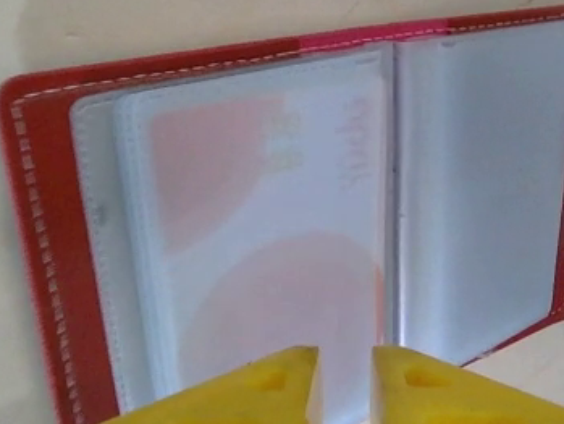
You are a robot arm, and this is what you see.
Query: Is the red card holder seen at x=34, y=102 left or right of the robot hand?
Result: Left.
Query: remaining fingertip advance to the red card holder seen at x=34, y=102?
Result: About 2.7 cm.
